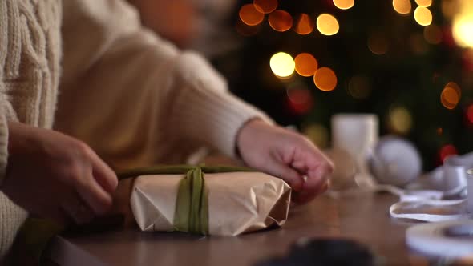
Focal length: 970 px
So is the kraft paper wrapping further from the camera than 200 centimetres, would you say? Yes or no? no
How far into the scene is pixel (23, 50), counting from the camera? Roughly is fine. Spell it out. one hundred fourteen centimetres
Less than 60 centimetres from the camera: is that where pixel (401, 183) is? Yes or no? no
